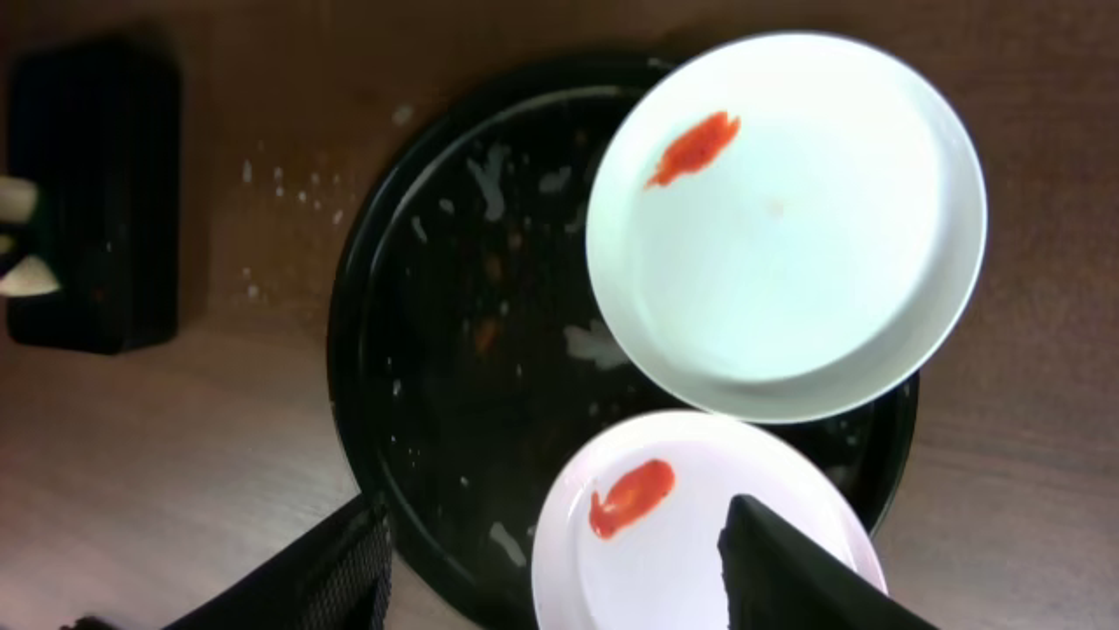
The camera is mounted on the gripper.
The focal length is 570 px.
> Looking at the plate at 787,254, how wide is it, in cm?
It's about 18.7 cm across.
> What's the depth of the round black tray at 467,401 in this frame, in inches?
Its depth is about 15.1 in.
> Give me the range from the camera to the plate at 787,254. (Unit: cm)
Looks like 28.9 cm.
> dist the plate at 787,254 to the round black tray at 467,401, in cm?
Best guess: 22.1 cm.
